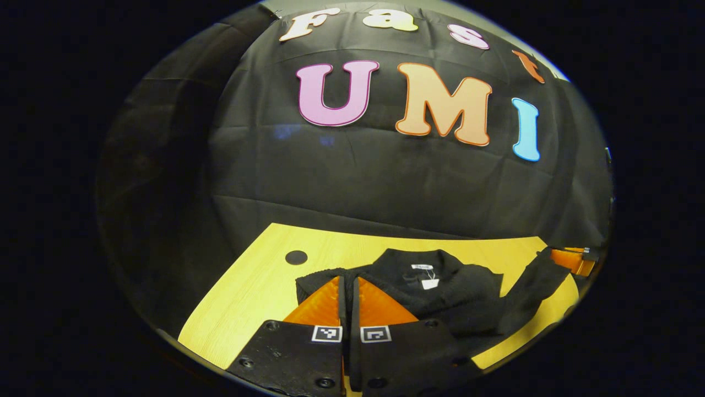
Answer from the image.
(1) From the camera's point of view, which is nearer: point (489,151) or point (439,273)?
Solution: point (439,273)
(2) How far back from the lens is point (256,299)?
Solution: 229 millimeters
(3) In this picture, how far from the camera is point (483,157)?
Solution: 449 millimeters
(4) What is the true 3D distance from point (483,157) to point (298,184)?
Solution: 667 millimeters
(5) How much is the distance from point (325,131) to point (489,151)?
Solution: 577 millimeters
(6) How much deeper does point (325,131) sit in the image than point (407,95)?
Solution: 109 millimeters
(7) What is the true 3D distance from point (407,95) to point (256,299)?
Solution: 711 millimeters
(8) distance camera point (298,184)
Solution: 623 millimeters
